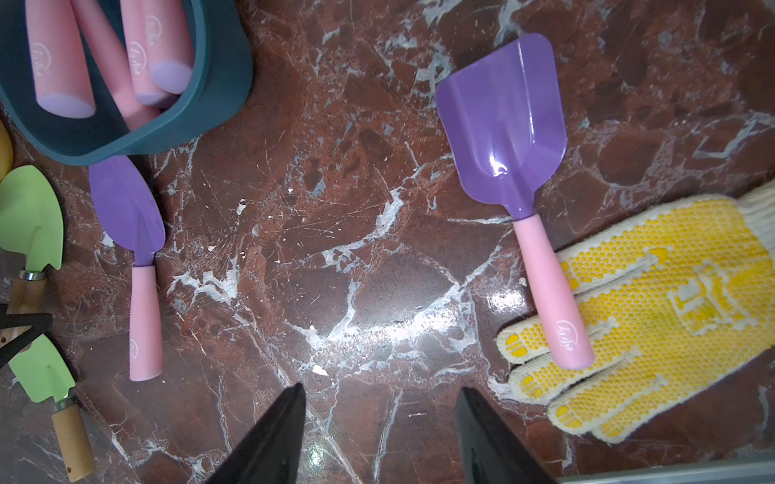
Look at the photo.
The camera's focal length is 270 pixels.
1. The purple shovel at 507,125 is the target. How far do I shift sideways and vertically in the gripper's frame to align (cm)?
right by 8 cm / up by 7 cm
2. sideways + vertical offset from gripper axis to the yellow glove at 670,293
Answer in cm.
right by 19 cm / down by 2 cm
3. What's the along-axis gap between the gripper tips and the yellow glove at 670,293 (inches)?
3 in
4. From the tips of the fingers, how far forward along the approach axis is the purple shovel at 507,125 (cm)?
13 cm
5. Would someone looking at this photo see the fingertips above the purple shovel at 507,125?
no
